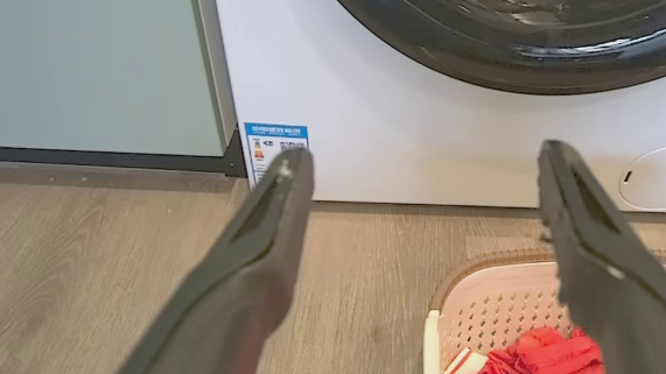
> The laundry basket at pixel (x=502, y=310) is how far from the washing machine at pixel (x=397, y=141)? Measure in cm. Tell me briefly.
About 20.7 centimeters apart.
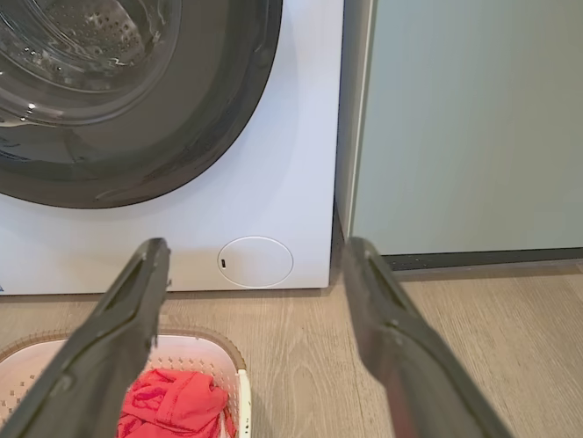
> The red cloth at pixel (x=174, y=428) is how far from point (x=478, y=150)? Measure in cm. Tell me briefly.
About 48.3 centimeters apart.
